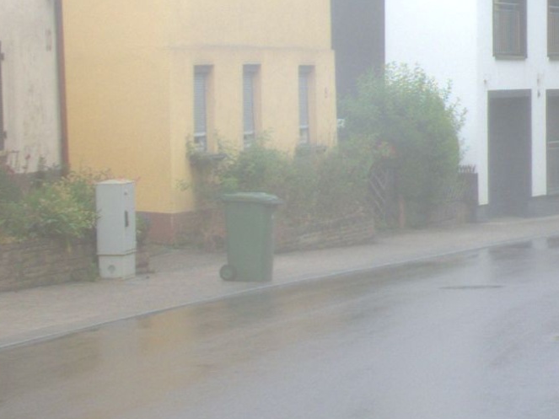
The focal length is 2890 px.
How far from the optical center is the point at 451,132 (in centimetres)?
5229

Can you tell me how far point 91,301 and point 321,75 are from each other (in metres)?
17.3

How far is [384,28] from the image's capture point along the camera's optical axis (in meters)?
56.9

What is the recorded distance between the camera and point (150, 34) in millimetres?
41561

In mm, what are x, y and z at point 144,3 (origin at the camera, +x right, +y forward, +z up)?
(-1927, 41645, 2933)

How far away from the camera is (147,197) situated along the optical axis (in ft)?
111

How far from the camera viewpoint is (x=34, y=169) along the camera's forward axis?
108 feet

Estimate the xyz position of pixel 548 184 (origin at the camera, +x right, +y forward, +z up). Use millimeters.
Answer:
(5549, 59524, 517)

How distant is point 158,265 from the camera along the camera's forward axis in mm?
34359

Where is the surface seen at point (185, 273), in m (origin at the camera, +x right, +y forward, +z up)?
(-1.15, 35.50, -0.78)

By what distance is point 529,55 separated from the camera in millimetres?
57620

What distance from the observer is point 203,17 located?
41892 mm

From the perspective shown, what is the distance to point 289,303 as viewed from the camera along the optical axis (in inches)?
1373

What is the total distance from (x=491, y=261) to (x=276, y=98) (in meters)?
12.5
